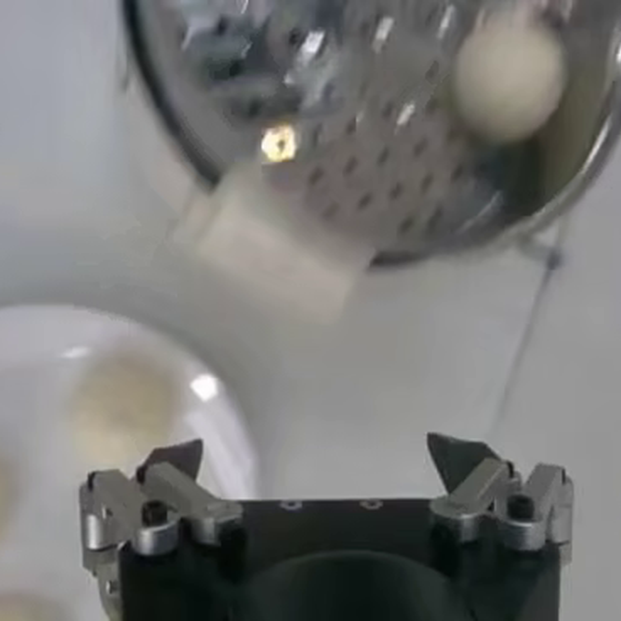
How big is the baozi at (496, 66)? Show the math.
Actual size ≈ 7.2 cm
Opposite edges: (468, 38), (548, 118)
Apparent size = √((548 - 468)² + (118 - 38)²) = 113 px
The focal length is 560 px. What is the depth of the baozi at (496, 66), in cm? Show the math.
Depth = focal length × actual size / apparent size = 560 × 7.2 / 113 = 35.7 cm
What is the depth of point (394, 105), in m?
0.348
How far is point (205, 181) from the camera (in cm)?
29.3
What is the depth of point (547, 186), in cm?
33.6
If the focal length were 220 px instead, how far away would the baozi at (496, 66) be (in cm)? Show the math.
Depth = focal length × actual size / apparent size = 220 × 7.2 / 113 = 14.0 cm
